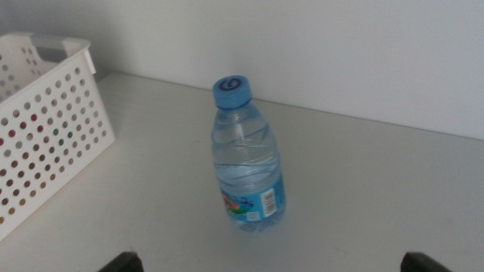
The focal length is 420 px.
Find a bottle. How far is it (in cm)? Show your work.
Pixel: (249, 160)
Edges: (213, 153), (277, 144)
Size in the image = sqrt((277 - 213)^2 + (153 - 144)^2) = 65 px
Real size: about 6.1 cm
Distance from the camera = focal length * real size / size in the image = 420 * 6.1 / 65 = 39.4 cm
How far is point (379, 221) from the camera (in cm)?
43.8
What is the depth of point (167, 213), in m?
0.50
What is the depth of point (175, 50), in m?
0.66
